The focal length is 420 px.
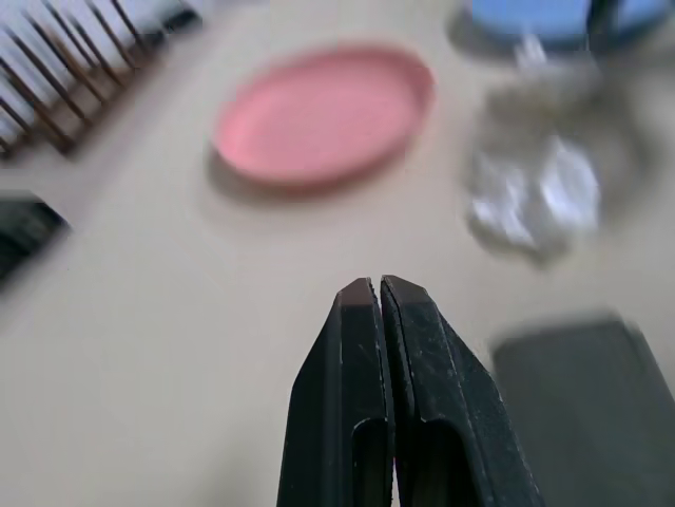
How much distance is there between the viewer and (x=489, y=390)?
6.3 cm

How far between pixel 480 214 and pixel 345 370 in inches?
8.30

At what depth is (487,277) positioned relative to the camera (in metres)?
0.233

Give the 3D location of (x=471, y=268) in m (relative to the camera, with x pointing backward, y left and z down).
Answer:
(-0.239, -0.077, 0.007)

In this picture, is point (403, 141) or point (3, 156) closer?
point (403, 141)

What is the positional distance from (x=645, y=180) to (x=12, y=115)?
628 mm

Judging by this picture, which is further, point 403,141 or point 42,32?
point 42,32

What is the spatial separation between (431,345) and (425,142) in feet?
0.907

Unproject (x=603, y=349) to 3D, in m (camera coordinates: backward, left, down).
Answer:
(-0.161, -0.104, 0.036)

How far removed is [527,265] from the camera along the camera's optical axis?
0.757 ft

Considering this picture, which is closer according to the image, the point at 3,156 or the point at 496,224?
the point at 496,224

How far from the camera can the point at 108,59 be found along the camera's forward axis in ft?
1.953

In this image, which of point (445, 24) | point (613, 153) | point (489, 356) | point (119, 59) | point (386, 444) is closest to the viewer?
point (386, 444)

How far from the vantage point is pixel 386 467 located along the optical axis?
62 millimetres

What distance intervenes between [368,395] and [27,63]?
66.5 centimetres

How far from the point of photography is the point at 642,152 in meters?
0.259

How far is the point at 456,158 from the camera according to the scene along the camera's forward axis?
0.299 meters

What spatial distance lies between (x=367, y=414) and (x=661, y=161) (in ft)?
0.938

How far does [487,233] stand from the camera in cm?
24.9

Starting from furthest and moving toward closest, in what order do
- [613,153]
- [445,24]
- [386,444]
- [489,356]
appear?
[445,24], [613,153], [489,356], [386,444]

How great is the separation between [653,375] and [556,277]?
0.076 meters

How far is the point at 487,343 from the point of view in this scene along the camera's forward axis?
0.209 m

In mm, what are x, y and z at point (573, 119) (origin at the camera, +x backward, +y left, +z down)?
(-293, -168, -98)
